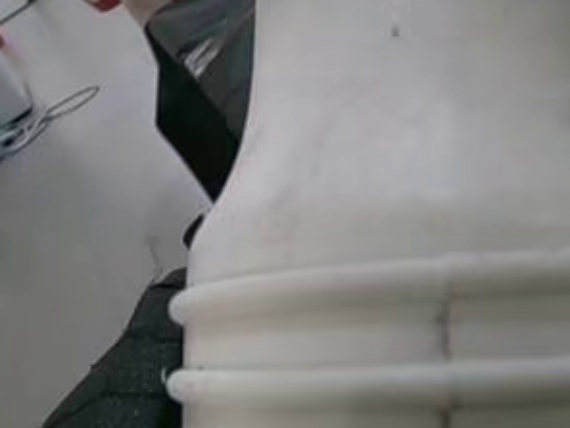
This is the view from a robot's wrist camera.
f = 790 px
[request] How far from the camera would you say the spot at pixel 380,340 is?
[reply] Maybe 5.6 cm.
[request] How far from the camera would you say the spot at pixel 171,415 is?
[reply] Maybe 7.2 cm.
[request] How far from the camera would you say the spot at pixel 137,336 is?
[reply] Maybe 7.6 cm.
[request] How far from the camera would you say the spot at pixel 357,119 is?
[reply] Maybe 6.1 cm.
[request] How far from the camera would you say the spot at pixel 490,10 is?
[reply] Maybe 5.9 cm.
